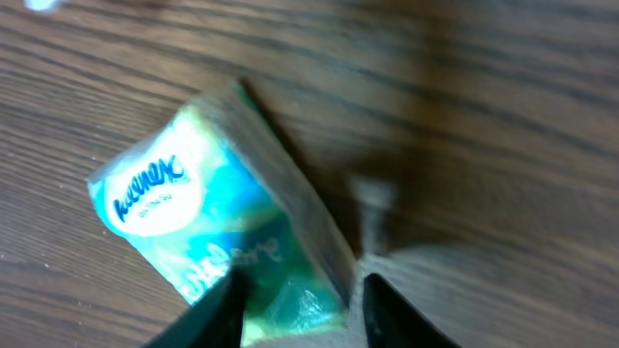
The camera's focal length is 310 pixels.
[request] Looking at this photo, what's the depth of pixel (191,209)? Answer in millimetres.
[reply] approx. 84 mm
[request] I'm wondering how far pixel (274,250) is from pixel (130,263). Answer in millimetres.
[reply] approx. 97 mm
[request] Estimate the camera's range to pixel (455,317). Answer in millimetres.
[reply] approx. 107 mm
[request] Which lies at a shorter distance from the camera: pixel (563,231) or pixel (130,263)?
[reply] pixel (563,231)
